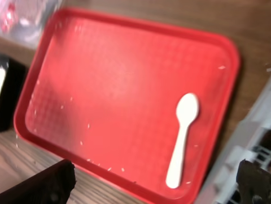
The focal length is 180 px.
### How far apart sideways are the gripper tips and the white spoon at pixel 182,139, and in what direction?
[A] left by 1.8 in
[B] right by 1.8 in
[B] right by 1.8 in

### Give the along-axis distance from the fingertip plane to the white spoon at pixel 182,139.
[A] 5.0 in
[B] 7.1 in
[B] 7.1 in

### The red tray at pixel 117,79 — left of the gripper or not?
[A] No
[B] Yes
[B] Yes

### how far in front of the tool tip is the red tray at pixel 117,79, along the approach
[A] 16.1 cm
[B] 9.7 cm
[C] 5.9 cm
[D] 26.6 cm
[D] 26.6 cm

